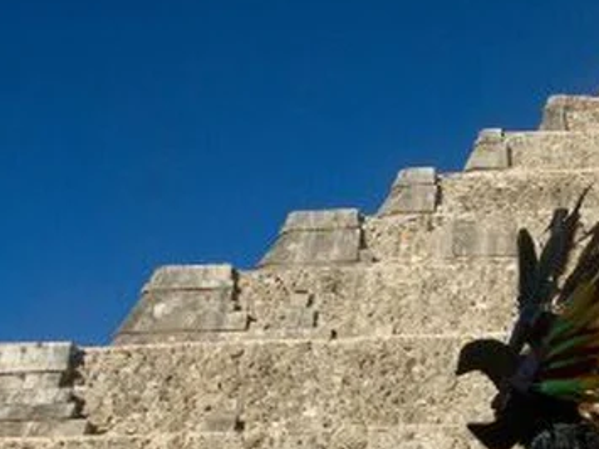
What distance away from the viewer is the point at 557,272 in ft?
12.9

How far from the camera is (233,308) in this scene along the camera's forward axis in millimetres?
12568

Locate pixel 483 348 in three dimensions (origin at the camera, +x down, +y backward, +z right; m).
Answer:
(0.41, -3.82, 0.61)

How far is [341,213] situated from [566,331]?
10.5 m

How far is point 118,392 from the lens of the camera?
11.2 m

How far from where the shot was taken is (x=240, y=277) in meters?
13.0

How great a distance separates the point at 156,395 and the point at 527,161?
7185 millimetres

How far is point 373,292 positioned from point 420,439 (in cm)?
319

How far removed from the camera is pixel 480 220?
1378cm

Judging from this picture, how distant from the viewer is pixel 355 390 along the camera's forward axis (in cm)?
1064

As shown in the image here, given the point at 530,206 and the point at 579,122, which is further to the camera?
the point at 579,122

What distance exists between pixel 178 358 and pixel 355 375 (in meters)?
1.82

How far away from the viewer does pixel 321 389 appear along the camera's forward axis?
1071 cm

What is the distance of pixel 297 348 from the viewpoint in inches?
443

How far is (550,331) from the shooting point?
363cm

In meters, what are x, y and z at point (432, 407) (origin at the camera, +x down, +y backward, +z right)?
(1.65, -10.31, 1.20)

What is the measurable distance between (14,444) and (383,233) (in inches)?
213

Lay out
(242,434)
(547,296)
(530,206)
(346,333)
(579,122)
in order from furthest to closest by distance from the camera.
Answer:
1. (579,122)
2. (530,206)
3. (346,333)
4. (242,434)
5. (547,296)

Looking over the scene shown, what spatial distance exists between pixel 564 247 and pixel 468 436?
571 centimetres

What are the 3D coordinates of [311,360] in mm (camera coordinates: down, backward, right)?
(1303, -11072, 113)

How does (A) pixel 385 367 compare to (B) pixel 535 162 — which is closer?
(A) pixel 385 367

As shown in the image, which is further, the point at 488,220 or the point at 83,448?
the point at 488,220

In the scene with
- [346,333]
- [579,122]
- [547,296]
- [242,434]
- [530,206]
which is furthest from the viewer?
[579,122]
